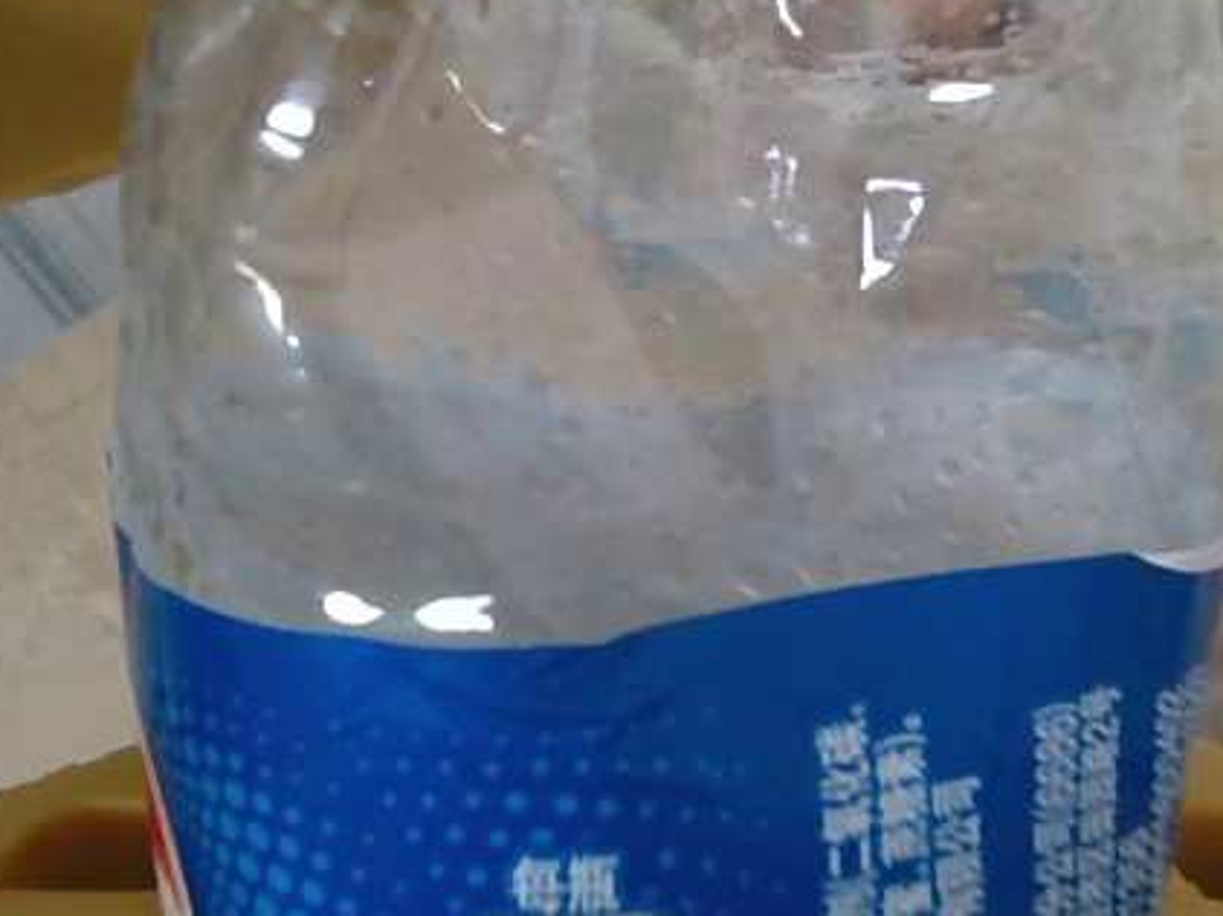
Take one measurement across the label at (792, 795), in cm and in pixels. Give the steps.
True span ≈ 4.9 cm
Edge pixels: (156, 785), (1179, 802)
Span in the image = √((1179 − 156)² + (802 − 785)²) = 1023 px
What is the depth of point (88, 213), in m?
0.674
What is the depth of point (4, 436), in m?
0.578
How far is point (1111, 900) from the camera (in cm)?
5.2
